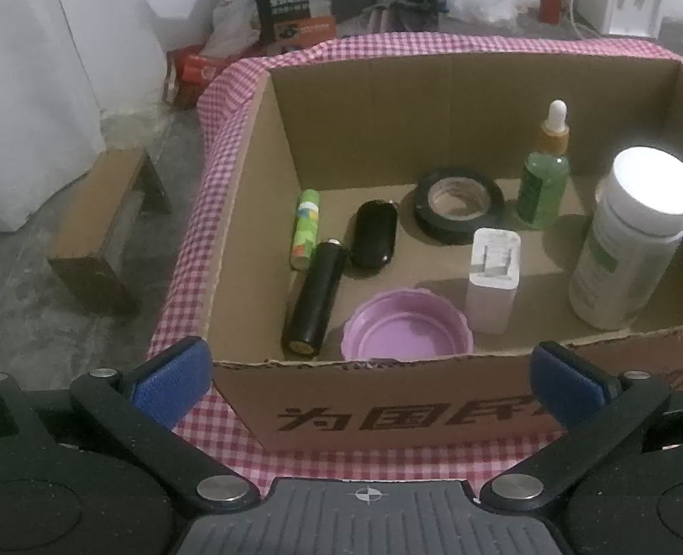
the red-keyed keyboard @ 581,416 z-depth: Not in frame
green dropper bottle pixel: 545,182
the black cylinder @ 313,298 distance from lens: 30.7 cm
the tape roll depth from viewpoint: 36.1 cm
